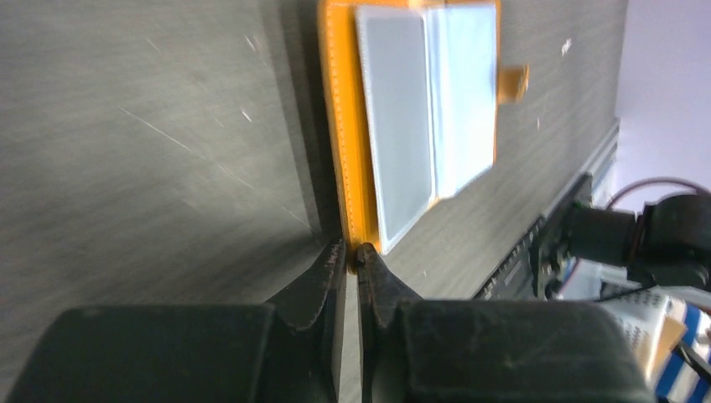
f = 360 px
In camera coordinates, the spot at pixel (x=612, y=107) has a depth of 549 mm.
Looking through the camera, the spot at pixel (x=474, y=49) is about 196 mm away.
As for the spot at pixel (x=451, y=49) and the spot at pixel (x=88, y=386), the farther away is the spot at pixel (x=451, y=49).
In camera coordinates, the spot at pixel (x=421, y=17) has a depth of 155 mm.
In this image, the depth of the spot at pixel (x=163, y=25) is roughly 95 mm.
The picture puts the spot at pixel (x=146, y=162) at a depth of 98 mm.
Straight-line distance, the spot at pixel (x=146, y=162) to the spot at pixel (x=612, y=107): 652 mm.
